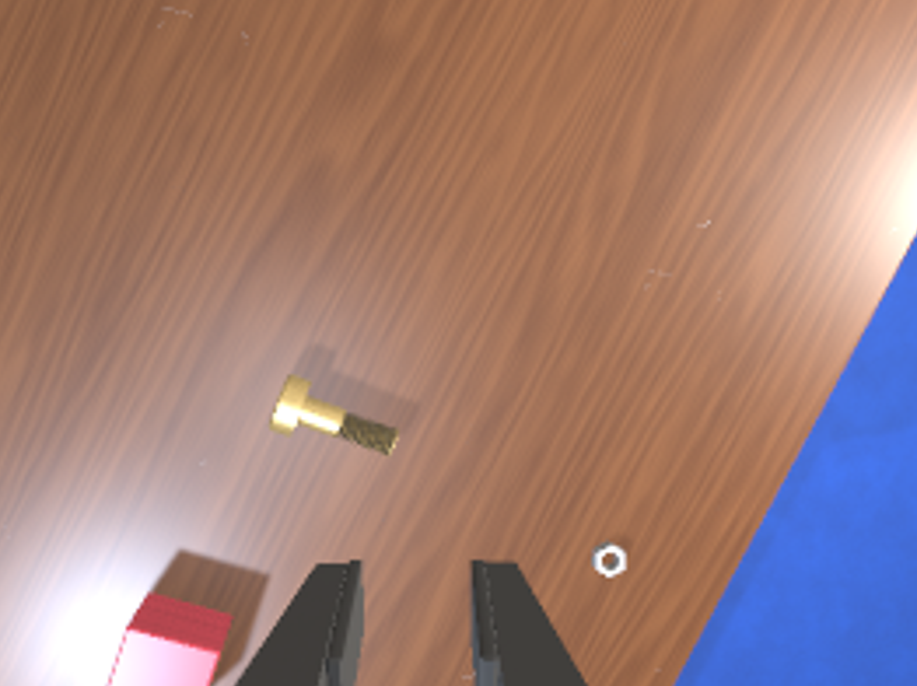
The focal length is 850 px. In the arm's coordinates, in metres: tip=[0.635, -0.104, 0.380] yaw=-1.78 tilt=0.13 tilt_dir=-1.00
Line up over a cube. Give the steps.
Cube: pixel (166, 663)
Spot straight below the gripper: (373, 367)
Gap right in the picture: about -0.102 m
Gap up in the picture: about -0.137 m
Picture right, in the arm's axes = (cos(yaw), sin(yaw)) = (cos(-1.78), sin(-1.78)) = (-0.208, -0.978)
Picture up, in the arm's axes = (-sin(yaw), cos(yaw)) = (0.978, -0.208)
Move = gap right * picture right + gap up * picture up = -0.102 * (-0.208, -0.978) + (-0.137) * (0.978, -0.208) = (-0.113, 0.128) m
New position = tip + move = (0.635, -0.104) + (-0.113, 0.128) = (0.522, 0.024) m
Length of the move = sqrt((-0.113)^2 + 0.128^2) = 0.171 m
Already lined up (within 0.02 m)? 0.171 >= 0.02, so no
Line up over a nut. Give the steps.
Nut: pixel (614, 565)
Spot straight below the gripper: (373, 367)
Gap right in the picture: about 0.132 m
Gap up in the picture: about -0.112 m
Picture right, in the arm's axes = (cos(yaw), sin(yaw)) = (cos(-1.78), sin(-1.78)) = (-0.208, -0.978)
Picture up, in the arm's axes = (-sin(yaw), cos(yaw)) = (0.978, -0.208)
Move = gap right * picture right + gap up * picture up = 0.132 * (-0.208, -0.978) + (-0.112) * (0.978, -0.208) = (-0.137, -0.106) m
New position = tip + move = (0.635, -0.104) + (-0.137, -0.106) = (0.498, -0.210) m
Length of the move = sqrt((-0.137)^2 + (-0.106)^2) = 0.173 m
Already lined up (within 0.02 m)? 0.173 >= 0.02, so no
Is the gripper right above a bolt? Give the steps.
Bolt: pixel (327, 418)
Spot straight below the gripper: (373, 367)
Gap right in the picture: about -0.024 m
Gap up in the picture: about -0.022 m
Picture right, in the arm's axes = (cos(yaw), sin(yaw)) = (cos(-1.78), sin(-1.78)) = (-0.208, -0.978)
Picture up, in the arm's axes = (-sin(yaw), cos(yaw)) = (0.978, -0.208)
Move = gap right * picture right + gap up * picture up = -0.024 * (-0.208, -0.978) + (-0.022) * (0.978, -0.208) = (-0.017, 0.028) m
New position = tip + move = (0.635, -0.104) + (-0.017, 0.028) = (0.618, -0.076) m
Length of the move = sqrt((-0.017)^2 + 0.028^2) = 0.033 m
Lined up (within 0.02 m)? 0.033 >= 0.02, so no
